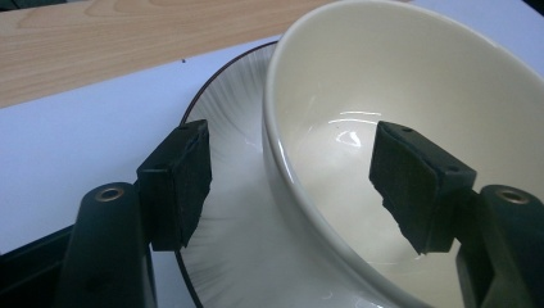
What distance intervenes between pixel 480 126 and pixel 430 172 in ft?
0.270

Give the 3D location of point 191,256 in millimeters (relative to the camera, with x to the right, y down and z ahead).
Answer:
(-28, 36, 98)

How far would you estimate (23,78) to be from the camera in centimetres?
17.0

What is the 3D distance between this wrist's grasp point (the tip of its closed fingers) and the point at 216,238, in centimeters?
4.8

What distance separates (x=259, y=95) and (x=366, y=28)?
62 millimetres

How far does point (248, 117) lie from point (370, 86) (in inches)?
2.60

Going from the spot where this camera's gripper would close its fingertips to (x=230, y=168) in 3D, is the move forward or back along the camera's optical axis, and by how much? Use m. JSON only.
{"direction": "forward", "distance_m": 0.028}

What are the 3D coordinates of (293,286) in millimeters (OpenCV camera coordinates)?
(9, 57, 120)

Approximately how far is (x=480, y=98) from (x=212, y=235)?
13.4 centimetres

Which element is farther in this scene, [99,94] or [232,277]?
[99,94]

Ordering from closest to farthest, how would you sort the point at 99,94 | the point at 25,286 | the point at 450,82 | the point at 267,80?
the point at 25,286 < the point at 267,80 < the point at 450,82 < the point at 99,94

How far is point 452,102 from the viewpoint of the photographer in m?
0.135

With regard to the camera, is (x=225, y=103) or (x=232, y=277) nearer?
(x=232, y=277)

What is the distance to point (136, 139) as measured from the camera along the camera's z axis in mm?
145

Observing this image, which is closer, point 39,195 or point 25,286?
point 25,286

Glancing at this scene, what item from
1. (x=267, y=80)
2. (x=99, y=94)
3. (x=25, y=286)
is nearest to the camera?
(x=25, y=286)

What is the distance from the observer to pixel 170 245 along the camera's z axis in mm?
76

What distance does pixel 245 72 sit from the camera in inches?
5.77

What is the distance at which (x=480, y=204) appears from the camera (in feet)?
0.209

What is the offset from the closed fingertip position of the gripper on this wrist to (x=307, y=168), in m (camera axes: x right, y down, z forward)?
(0.015, 0.013, 0.046)

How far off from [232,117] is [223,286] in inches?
3.10

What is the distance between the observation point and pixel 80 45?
19.0cm

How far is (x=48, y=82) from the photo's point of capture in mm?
172

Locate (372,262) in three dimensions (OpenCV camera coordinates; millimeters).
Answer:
(49, 53, 135)

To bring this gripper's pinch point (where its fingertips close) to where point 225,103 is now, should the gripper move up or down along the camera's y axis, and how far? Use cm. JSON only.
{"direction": "up", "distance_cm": 2.1}

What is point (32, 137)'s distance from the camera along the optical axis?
134 millimetres

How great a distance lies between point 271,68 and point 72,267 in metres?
0.071
